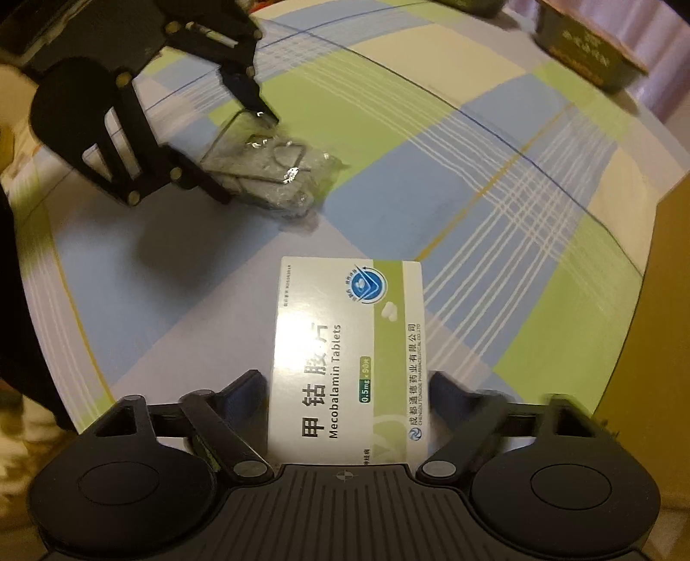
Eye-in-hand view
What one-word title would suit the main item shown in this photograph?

Medicine

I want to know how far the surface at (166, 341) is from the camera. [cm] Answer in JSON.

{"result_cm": 15.5}

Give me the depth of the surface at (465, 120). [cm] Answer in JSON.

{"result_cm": 22.3}

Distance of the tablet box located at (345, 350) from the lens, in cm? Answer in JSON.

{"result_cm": 13.0}

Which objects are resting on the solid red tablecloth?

The tablecloth is not solid red; it is patterned in blue, green and cream.

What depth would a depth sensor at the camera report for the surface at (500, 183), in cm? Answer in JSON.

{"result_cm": 20.0}

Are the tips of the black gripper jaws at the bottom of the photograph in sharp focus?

No, the tips of the jaws appear blurred.

